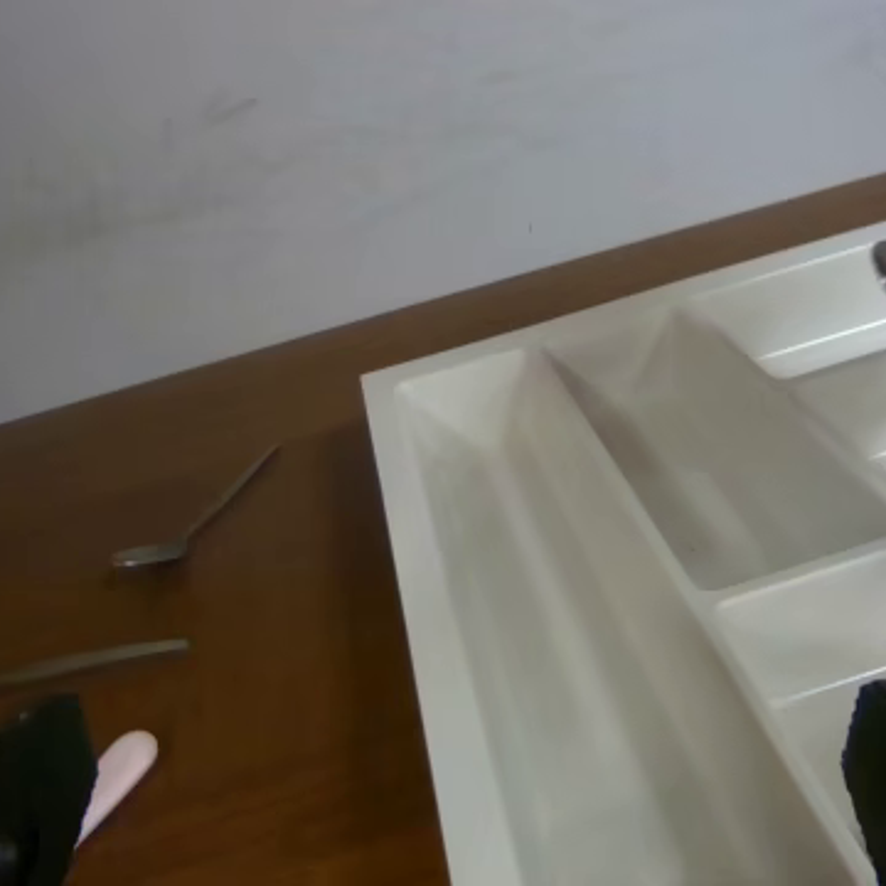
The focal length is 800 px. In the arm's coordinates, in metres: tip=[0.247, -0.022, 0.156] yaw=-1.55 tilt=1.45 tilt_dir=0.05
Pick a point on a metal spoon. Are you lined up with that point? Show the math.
Metal spoon: pixel (146, 554)
Spot straight below the gripper: below the image
Offset right in the image ~ -0.214 m
Offset up in the image ~ 0.259 m
Image right, in the arm's axes = (cos(yaw), sin(yaw)) = (cos(-1.55), sin(-1.55)) = (0.021, -1.000)
Image up, in the arm's axes = (-sin(yaw), cos(yaw)) = (1.000, 0.021)
Move = offset right * image right + offset up * image up = -0.214 * (0.021, -1.000) + 0.259 * (1.000, 0.021) = (0.255, 0.219) m
Goal = tip + move = (0.247, -0.022) + (0.255, 0.219) = (0.502, 0.197) m
Distance to move = sqrt(0.255**2 + 0.219**2) = 0.336 m
Lined up (within 0.02 m)? 0.336 >= 0.02, so no
